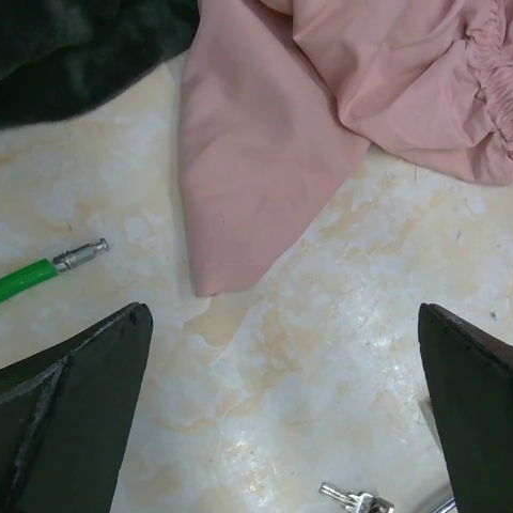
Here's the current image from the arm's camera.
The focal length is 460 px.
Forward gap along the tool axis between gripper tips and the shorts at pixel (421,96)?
21.0 cm more.
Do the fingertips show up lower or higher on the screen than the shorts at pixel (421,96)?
The fingertips are lower in the 2D image.
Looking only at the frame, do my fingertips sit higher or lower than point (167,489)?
The fingertips are higher in the frame.
